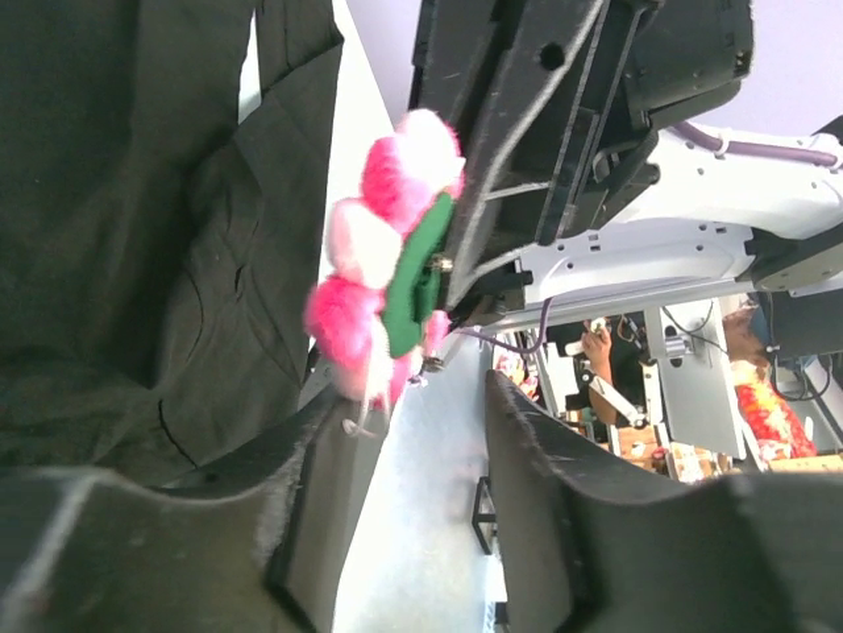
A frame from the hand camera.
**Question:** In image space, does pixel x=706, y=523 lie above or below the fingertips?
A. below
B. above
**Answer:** A. below

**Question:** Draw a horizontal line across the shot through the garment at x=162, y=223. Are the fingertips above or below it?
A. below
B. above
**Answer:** A. below

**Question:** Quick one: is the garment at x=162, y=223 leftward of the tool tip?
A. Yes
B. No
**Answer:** A. Yes

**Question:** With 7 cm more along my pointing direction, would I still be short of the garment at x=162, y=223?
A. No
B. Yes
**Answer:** B. Yes

